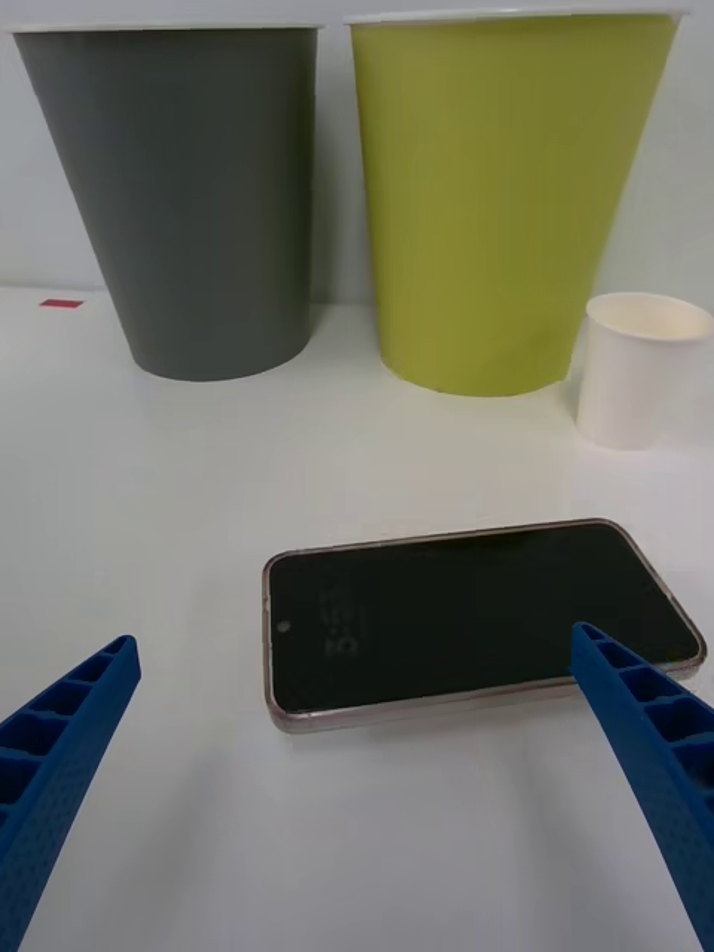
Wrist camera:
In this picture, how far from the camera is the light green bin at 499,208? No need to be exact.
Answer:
It's 347 mm away.
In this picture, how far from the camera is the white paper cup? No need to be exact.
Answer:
It's 336 mm away.
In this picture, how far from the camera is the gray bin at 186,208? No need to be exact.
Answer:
It's 379 mm away.
